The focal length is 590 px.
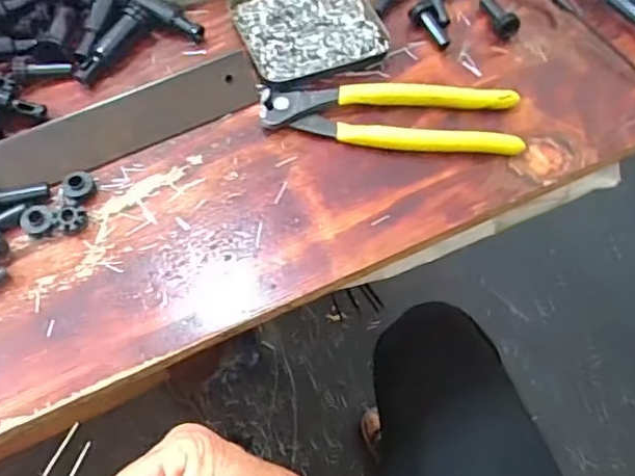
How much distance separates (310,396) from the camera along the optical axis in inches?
39.56

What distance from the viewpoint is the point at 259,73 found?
40.1cm

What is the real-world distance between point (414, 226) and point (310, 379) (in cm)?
71.2

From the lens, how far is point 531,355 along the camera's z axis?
1044mm

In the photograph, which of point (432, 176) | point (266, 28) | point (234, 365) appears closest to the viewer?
point (432, 176)

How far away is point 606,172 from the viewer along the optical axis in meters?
0.409

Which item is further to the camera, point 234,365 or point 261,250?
point 234,365

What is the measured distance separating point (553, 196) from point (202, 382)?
759 mm

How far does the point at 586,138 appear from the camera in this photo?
0.386 metres

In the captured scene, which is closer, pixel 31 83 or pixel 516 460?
pixel 31 83

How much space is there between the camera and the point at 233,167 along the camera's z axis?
375mm

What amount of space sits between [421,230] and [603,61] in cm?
18.7

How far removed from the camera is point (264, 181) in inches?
14.63

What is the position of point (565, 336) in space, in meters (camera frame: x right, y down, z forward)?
(0.432, 0.171, 1.041)

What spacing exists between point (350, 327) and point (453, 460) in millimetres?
605

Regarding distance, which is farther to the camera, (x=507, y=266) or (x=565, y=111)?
(x=507, y=266)

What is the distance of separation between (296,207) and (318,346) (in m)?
0.709

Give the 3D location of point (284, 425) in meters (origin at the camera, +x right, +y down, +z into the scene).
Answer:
(-0.056, 0.314, 0.981)

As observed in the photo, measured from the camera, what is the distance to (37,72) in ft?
1.308

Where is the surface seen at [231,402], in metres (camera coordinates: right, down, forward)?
(-0.148, 0.282, 1.001)

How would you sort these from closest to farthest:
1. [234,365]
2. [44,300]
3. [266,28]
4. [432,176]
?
[44,300], [432,176], [266,28], [234,365]

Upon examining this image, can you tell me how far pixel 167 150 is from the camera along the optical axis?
0.380 meters

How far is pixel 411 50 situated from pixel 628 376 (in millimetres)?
840
